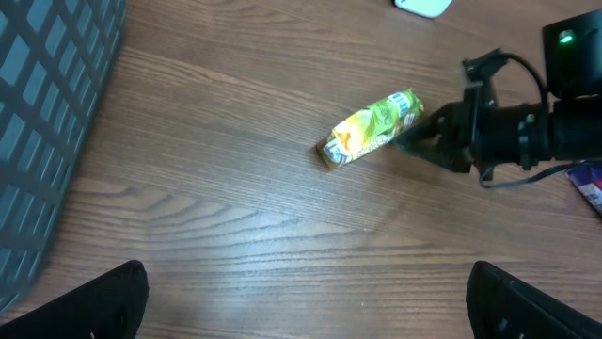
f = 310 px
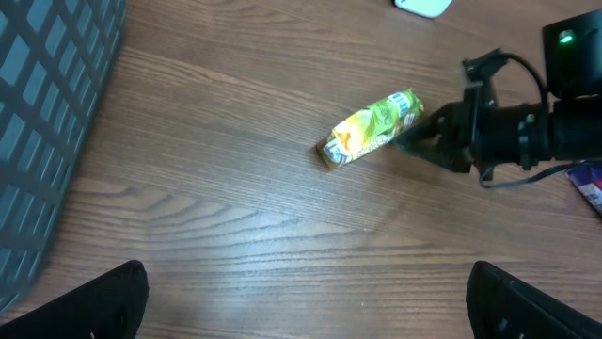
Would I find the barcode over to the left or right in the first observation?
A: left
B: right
B

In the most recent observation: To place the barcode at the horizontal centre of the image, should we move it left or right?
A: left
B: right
A

